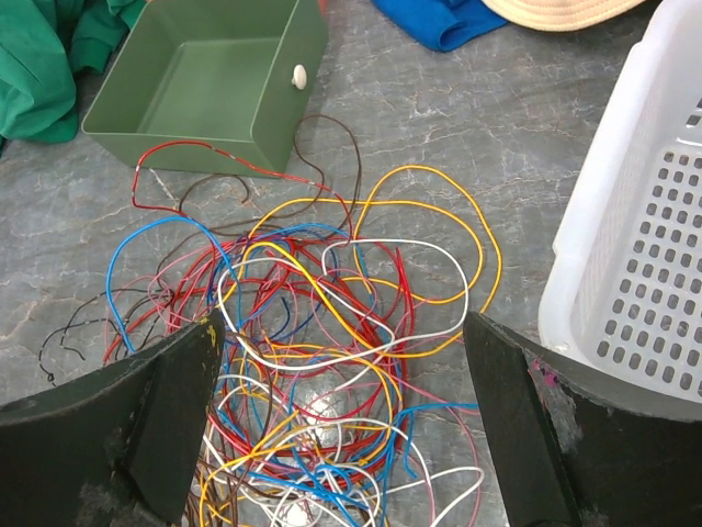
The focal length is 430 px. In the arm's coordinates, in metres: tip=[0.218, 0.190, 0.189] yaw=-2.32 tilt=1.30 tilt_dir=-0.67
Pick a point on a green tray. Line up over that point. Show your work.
Green tray: pixel (203, 68)
Spot straight below the gripper: (405, 386)
Offset right in the image ≈ -0.212 m
Offset up in the image ≈ 0.363 m
Image right, in the arm's axes = (cos(yaw), sin(yaw)) = (cos(-2.32), sin(-2.32)) = (-0.681, -0.732)
Image up, in the arm's axes = (-sin(yaw), cos(yaw)) = (0.732, -0.681)
Move = offset right × image right + offset up × image up = -0.212 × (-0.681, -0.732) + 0.363 × (0.732, -0.681) = (0.410, -0.092) m
New position = tip + move = (0.218, 0.190) + (0.410, -0.092) = (0.628, 0.098) m
Length of the move = √(0.410² + (-0.092)²) = 0.420 m
Lined up before the move (within 0.02 m)? 0.420 ≥ 0.02, so no
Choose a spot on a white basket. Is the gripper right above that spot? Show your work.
White basket: pixel (620, 310)
Spot straight below the gripper: (405, 386)
Offset right in the image ≈ 0.146 m
Offset up in the image ≈ 0.047 m
Image right, in the arm's axes = (cos(yaw), sin(yaw)) = (cos(-2.32), sin(-2.32)) = (-0.681, -0.732)
Image up, in the arm's axes = (-sin(yaw), cos(yaw)) = (0.732, -0.681)
Move = offset right × image right + offset up × image up = 0.146 × (-0.681, -0.732) + 0.047 × (0.732, -0.681) = (-0.065, -0.139) m
New position = tip + move = (0.218, 0.190) + (-0.065, -0.139) = (0.153, 0.051) m
Length of the move = √((-0.065)² + (-0.139)²) = 0.153 m
Lined up (within 0.02 m)? 0.153 ≥ 0.02, so no
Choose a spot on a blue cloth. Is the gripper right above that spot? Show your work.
Blue cloth: pixel (442, 24)
Spot straight below the gripper: (405, 386)
Offset right in the image ≈ 0.055 m
Offset up in the image ≈ 0.331 m
Image right, in the arm's axes = (cos(yaw), sin(yaw)) = (cos(-2.32), sin(-2.32)) = (-0.681, -0.732)
Image up, in the arm's axes = (-sin(yaw), cos(yaw)) = (0.732, -0.681)
Move = offset right × image right + offset up × image up = 0.055 × (-0.681, -0.732) + 0.331 × (0.732, -0.681) = (0.205, -0.266) m
New position = tip + move = (0.218, 0.190) + (0.205, -0.266) = (0.423, -0.076) m
Length of the move = √(0.205² + (-0.266)²) = 0.336 m
Lined up (within 0.02 m)? 0.336 ≥ 0.02, so no
